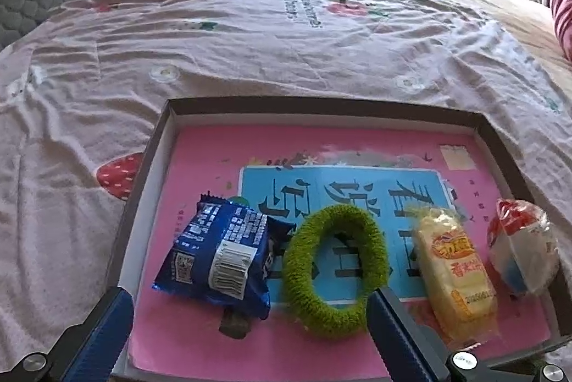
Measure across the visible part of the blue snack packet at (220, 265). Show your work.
Physical span ≈ 6.4 cm
Opposite edges: (210, 301), (239, 203)
Apparent span = √((239 − 210)² + (301 − 203)²) = 102 px
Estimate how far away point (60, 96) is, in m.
0.35
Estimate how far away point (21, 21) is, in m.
0.56
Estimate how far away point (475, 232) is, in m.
0.22
